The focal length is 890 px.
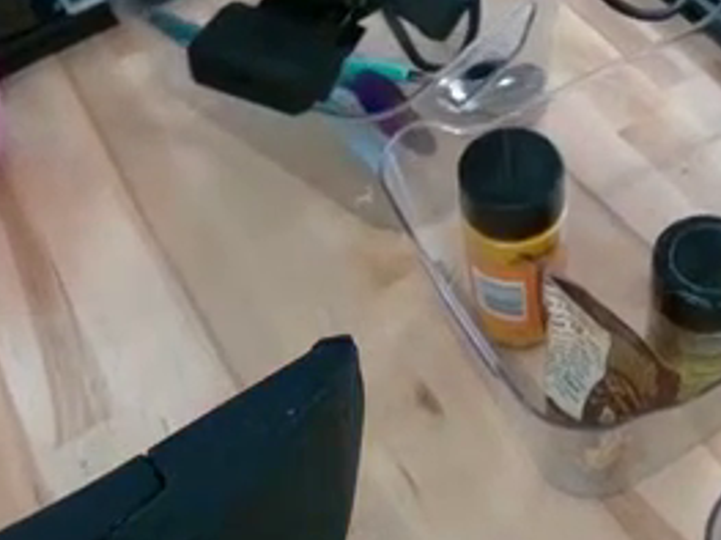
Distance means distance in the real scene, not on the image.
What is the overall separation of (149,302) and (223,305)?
41mm

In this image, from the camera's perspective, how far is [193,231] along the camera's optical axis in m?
0.528

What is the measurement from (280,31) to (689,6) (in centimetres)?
27.8

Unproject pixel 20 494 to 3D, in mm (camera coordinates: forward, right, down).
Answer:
(459, -157, 105)

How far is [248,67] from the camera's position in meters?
0.430

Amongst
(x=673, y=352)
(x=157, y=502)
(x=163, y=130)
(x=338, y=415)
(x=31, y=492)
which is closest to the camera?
(x=157, y=502)

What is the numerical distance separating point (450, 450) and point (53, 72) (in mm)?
385

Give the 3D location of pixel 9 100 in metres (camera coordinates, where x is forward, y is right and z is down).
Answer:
(0.621, -0.222, -0.111)

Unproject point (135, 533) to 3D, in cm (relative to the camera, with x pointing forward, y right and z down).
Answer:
(6.6, -1.5, 1.8)

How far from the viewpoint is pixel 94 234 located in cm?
54.2

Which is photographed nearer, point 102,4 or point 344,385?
point 344,385

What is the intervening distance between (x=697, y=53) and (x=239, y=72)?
11.20 inches

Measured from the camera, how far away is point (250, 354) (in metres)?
0.476

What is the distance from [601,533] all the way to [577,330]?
10.5 centimetres

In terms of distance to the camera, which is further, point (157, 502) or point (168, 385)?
point (168, 385)

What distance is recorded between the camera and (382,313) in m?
0.473

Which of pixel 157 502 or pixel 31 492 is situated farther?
pixel 31 492

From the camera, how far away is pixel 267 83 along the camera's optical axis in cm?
43.1

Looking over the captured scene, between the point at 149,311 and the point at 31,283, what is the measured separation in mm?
75

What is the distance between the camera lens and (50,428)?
0.476 m

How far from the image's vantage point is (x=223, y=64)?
1.420 feet

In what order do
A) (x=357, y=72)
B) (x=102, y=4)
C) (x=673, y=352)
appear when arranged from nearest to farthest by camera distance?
(x=673, y=352), (x=357, y=72), (x=102, y=4)

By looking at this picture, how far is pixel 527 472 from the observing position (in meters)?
0.409
